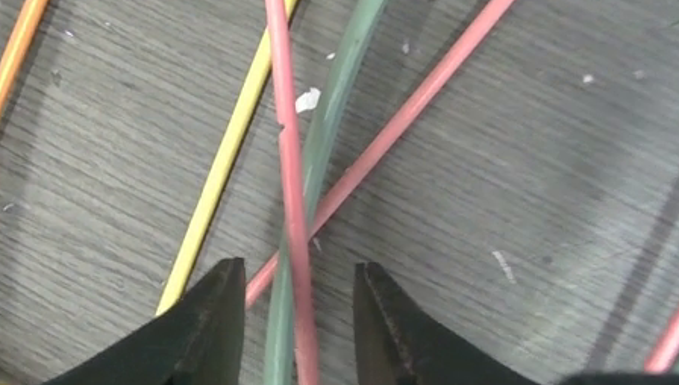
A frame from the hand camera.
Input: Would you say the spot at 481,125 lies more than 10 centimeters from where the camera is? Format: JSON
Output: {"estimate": true}
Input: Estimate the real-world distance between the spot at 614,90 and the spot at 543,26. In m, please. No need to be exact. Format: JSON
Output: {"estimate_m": 0.02}
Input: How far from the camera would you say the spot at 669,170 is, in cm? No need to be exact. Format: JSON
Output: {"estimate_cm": 16}
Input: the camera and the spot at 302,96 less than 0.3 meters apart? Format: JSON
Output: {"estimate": true}
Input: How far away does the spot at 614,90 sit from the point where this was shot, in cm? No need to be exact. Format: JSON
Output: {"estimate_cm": 16}
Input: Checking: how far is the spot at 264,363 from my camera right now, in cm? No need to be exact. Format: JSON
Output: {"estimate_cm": 18}
